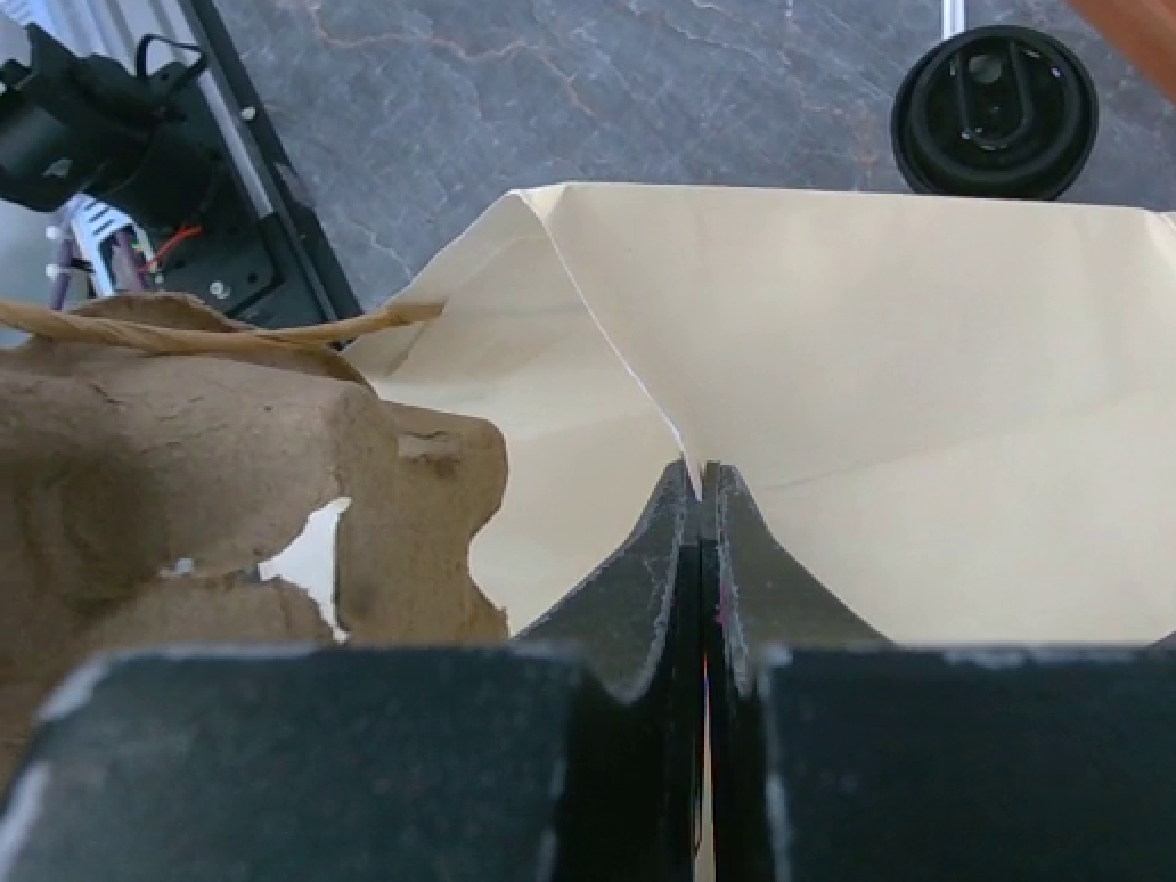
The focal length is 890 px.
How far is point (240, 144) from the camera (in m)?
0.588
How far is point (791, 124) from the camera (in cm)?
51.7
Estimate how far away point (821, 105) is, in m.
0.517
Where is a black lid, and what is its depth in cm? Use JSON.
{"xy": [997, 112], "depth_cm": 38.3}
